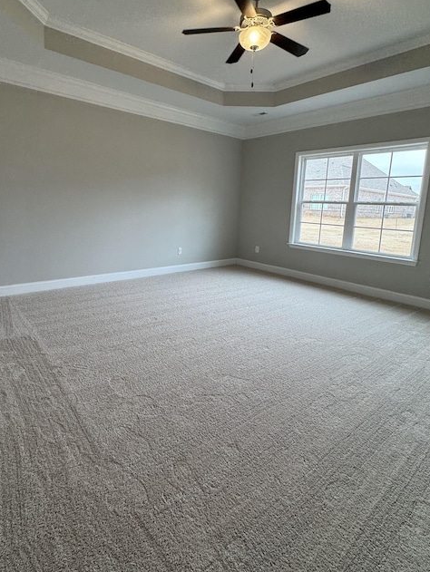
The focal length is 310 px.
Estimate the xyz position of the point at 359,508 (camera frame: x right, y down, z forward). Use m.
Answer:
(0.60, 0.92, 1.47)

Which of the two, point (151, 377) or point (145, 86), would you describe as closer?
point (151, 377)

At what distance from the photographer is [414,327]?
140 inches

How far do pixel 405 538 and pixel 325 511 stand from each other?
0.94 ft

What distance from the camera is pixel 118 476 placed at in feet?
4.92

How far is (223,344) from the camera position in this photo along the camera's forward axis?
287 cm

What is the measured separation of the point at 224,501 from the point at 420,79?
4.50 metres

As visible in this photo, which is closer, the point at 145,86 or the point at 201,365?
the point at 201,365

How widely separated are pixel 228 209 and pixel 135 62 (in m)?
3.15

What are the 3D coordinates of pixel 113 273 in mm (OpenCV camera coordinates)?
(-1563, -223, 4633)

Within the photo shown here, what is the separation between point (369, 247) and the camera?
4.63 metres

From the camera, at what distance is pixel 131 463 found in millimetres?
1574

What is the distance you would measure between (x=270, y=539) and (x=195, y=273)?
14.3 ft

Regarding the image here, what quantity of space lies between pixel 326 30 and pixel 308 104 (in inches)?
61.0

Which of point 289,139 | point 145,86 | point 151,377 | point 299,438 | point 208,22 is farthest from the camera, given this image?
point 289,139

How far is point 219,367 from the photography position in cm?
248

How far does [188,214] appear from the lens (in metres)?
5.36

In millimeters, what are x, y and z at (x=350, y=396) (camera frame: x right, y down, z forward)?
(905, 722, 2252)

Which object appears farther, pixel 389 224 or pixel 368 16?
pixel 389 224

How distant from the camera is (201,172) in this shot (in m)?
5.37

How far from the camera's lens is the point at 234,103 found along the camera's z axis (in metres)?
4.43

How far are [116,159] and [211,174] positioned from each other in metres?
1.91

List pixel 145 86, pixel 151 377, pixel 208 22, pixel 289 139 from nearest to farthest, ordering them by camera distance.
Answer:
pixel 151 377, pixel 208 22, pixel 145 86, pixel 289 139
